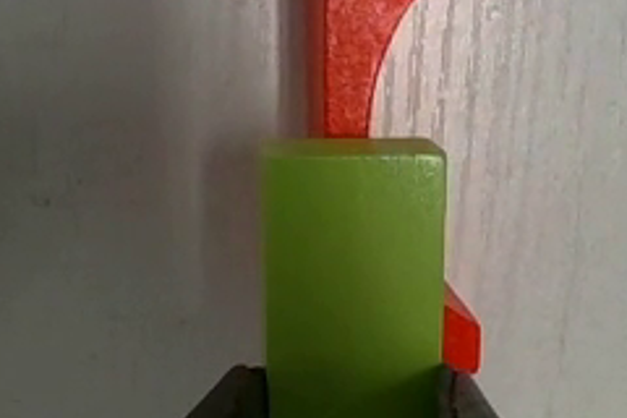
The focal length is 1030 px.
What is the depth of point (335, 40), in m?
0.142
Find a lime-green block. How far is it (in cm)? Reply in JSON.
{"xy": [353, 317], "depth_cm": 14.1}
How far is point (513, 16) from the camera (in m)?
0.171
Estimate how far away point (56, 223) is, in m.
0.167
